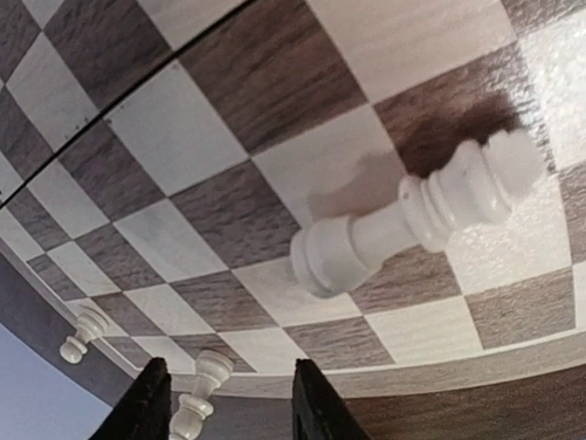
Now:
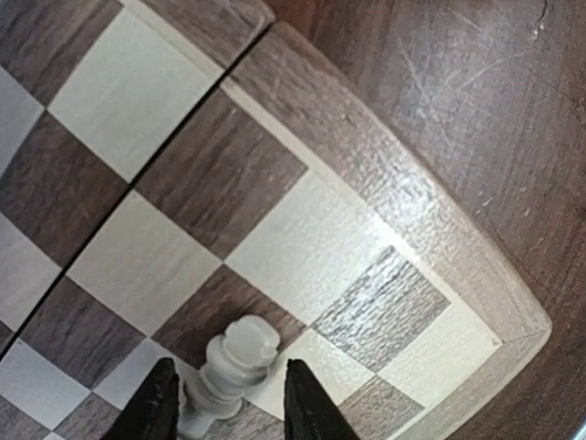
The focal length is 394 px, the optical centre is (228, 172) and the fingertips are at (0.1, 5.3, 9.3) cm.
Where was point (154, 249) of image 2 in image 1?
out of view
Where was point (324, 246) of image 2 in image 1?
out of view
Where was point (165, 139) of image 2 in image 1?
out of view
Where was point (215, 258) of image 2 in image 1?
[510, 30]
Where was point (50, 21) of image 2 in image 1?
out of view
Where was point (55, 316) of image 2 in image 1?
[247, 38]
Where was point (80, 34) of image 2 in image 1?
out of view
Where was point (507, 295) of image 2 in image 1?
out of view
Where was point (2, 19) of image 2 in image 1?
out of view
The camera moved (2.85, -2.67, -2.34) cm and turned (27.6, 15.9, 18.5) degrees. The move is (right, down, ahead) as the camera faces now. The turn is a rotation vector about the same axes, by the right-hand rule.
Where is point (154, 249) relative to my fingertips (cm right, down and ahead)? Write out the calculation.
Match in image 1: out of view, so can't triangulate
Estimated depth ≈ 9.4 cm
Right of the camera = (x - centre x) × depth / focal length = (154 - 228) × 9.4 / 394 = -1.8 cm
Down from the camera = (y - centre y) × depth / focal length = (249 - 172) × 9.4 / 394 = 1.8 cm
From the fingertips = (right, down, depth) - fingertips = (-1.8, 1.8, 9.4) - (0.1, 5.3, 9.3) = (-1.9, -3.5, 0.1) cm
Would closing now pinch that exact spot? no
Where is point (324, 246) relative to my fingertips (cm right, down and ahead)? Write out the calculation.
Match in image 1: out of view, so can't triangulate
Estimated depth ≈ 9.3 cm
Right of the camera = (x - centre x) × depth / focal length = (324 - 228) × 9.3 / 394 = 2.3 cm
Down from the camera = (y - centre y) × depth / focal length = (246 - 172) × 9.3 / 394 = 1.7 cm
From the fingertips = (right, down, depth) - fingertips = (2.3, 1.7, 9.3) - (0.1, 5.3, 9.3) = (2.2, -3.6, 0.0) cm
Would closing now pinch that exact spot? no
